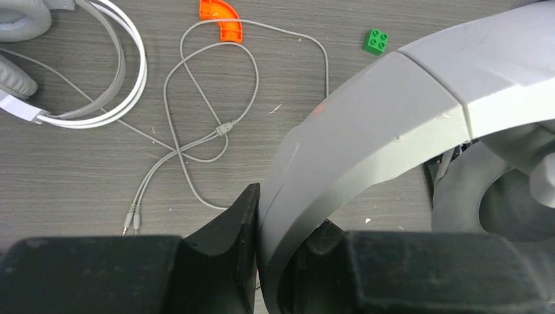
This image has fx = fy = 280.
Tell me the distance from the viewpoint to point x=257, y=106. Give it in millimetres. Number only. 447
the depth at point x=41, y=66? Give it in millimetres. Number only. 388
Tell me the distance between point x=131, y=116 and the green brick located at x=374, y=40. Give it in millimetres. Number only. 404
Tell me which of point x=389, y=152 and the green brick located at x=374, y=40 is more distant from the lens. green brick located at x=374, y=40
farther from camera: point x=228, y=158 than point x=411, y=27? nope
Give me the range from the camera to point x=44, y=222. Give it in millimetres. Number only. 381
